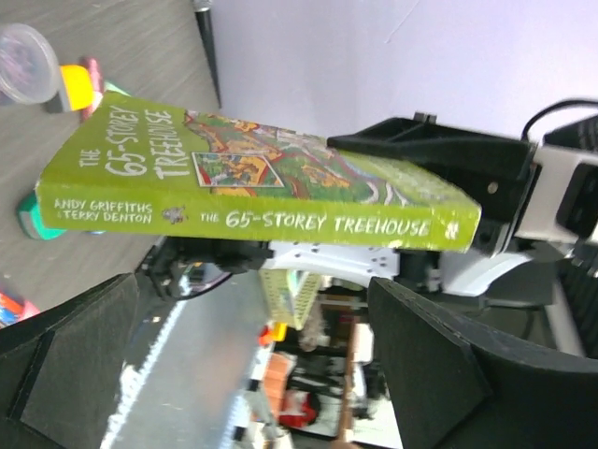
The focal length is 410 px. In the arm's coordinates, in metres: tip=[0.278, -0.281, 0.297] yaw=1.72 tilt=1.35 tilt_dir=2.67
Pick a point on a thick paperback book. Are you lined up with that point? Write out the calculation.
Thick paperback book: at (164, 170)
Spot straight below the gripper: left of the picture
Gap right in the picture ≈ 0.012 m
Gap up in the picture ≈ 0.044 m
Picture right, in the arm's axes = (cos(yaw), sin(yaw)) = (cos(1.72), sin(1.72)) = (-0.149, 0.989)
Picture up, in the arm's axes = (-sin(yaw), cos(yaw)) = (-0.989, -0.149)
Move = gap right * picture right + gap up * picture up = 0.012 * (-0.149, 0.989) + 0.044 * (-0.989, -0.149) = (-0.045, 0.005) m
New position = tip + move = (0.278, -0.281) + (-0.045, 0.005) = (0.233, -0.276) m
Distance to move = sqrt((-0.045)^2 + 0.005^2) = 0.045 m
Lined up (within 0.02 m)? 0.045 >= 0.02, so no
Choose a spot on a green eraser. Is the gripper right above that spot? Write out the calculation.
Green eraser: at (27, 212)
Spot straight below the gripper: left of the picture
Gap right in the picture ≈ 0.127 m
Gap up in the picture ≈ 0.041 m
Picture right, in the arm's axes = (cos(yaw), sin(yaw)) = (cos(1.72), sin(1.72)) = (-0.149, 0.989)
Picture up, in the arm's axes = (-sin(yaw), cos(yaw)) = (-0.989, -0.149)
Move = gap right * picture right + gap up * picture up = 0.127 * (-0.149, 0.989) + 0.041 * (-0.989, -0.149) = (-0.059, 0.119) m
New position = tip + move = (0.278, -0.281) + (-0.059, 0.119) = (0.219, -0.162) m
Distance to move = sqrt((-0.059)^2 + 0.119^2) = 0.133 m
Lined up (within 0.02 m)? 0.133 >= 0.02, so no
